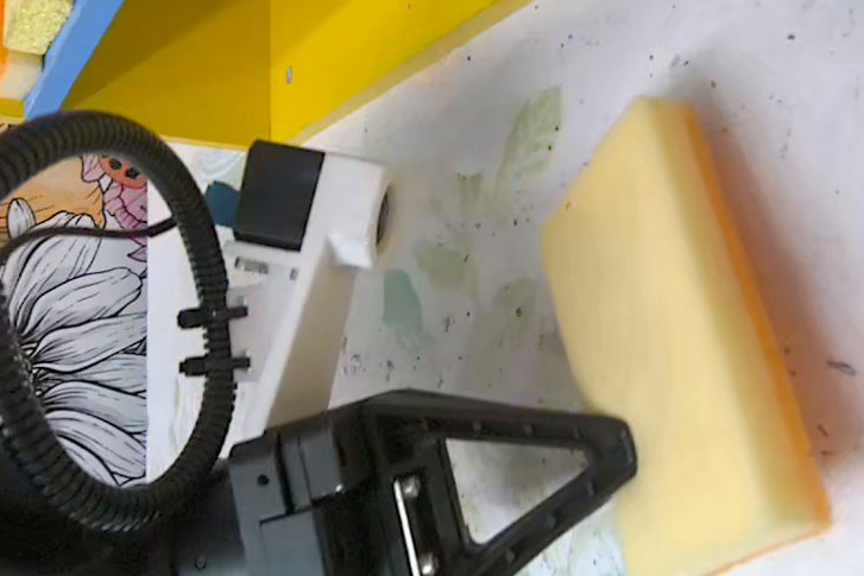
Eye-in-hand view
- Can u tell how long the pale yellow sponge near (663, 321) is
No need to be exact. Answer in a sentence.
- At its longest, the pale yellow sponge near (663, 321) measures roughly 11 centimetres.
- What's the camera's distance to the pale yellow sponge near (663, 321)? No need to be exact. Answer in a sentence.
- From the viewpoint of this photo, the pale yellow sponge near (663, 321) is 22 centimetres away.
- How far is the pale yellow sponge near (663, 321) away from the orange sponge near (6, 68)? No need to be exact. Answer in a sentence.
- The Euclidean distance from the pale yellow sponge near (663, 321) to the orange sponge near (6, 68) measures 33 centimetres.
